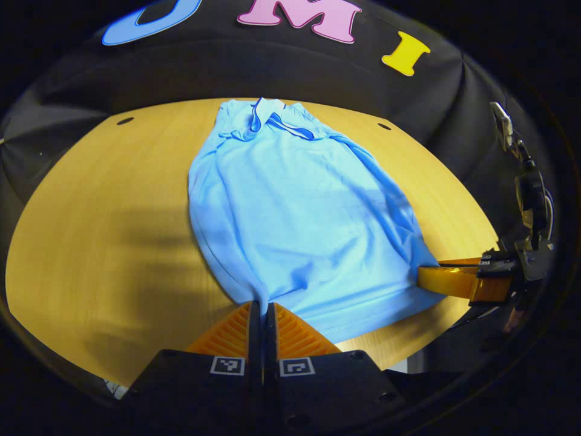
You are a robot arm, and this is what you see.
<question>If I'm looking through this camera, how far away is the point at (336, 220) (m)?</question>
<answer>0.214 metres</answer>
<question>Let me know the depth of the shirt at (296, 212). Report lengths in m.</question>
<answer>0.211 metres</answer>
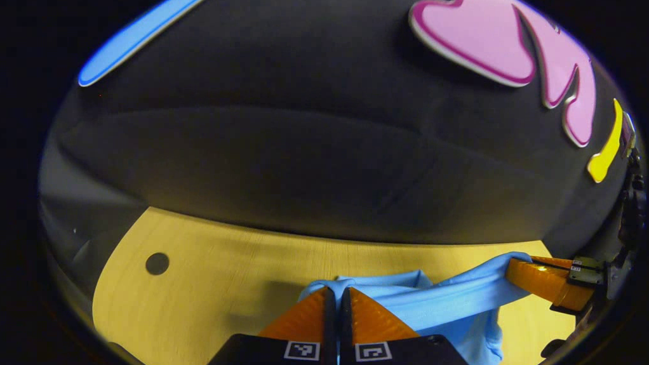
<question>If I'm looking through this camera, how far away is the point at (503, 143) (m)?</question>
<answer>0.136 metres</answer>
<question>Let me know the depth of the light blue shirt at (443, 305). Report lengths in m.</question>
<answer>0.131 metres</answer>
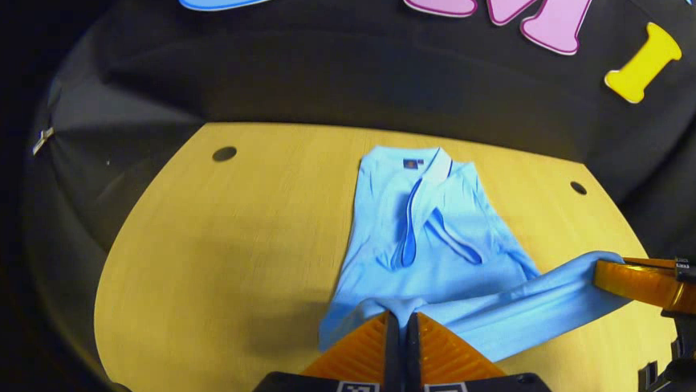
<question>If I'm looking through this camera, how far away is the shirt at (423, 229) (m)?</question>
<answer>0.357 metres</answer>
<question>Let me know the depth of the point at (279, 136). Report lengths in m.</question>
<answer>0.537 metres</answer>
